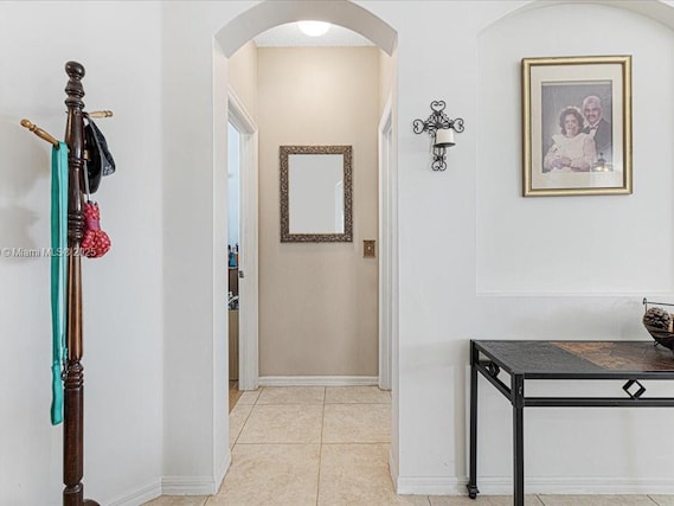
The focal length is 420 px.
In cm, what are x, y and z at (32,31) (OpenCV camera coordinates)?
(-113, -82, 153)

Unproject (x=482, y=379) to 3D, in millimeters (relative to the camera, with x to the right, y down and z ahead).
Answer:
(696, 608, 2036)

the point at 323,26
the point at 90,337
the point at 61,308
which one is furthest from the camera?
the point at 323,26

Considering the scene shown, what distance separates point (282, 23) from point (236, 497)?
7.78 feet

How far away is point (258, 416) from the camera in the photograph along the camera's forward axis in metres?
2.88

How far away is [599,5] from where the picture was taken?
2.12 m

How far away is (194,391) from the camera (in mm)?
1992

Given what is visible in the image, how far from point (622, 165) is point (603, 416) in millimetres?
1216

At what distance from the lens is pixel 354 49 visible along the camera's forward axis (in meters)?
3.48

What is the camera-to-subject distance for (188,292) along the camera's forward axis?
1.99m

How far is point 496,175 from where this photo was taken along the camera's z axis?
2133mm

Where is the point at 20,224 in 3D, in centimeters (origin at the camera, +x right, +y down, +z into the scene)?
(-115, -10, 149)

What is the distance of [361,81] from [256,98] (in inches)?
34.9

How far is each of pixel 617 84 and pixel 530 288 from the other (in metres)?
1.08

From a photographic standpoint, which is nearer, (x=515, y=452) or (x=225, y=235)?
(x=515, y=452)

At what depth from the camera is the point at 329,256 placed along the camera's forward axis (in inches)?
137

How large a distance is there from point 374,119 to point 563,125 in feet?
5.47

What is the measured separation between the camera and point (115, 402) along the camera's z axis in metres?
1.81

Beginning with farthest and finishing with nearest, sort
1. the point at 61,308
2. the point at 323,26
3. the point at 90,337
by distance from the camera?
the point at 323,26 > the point at 90,337 > the point at 61,308

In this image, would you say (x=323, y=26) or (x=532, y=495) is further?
(x=323, y=26)

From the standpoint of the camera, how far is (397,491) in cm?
201

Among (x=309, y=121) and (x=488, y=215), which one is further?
(x=309, y=121)

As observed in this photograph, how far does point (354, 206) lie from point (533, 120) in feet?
5.33
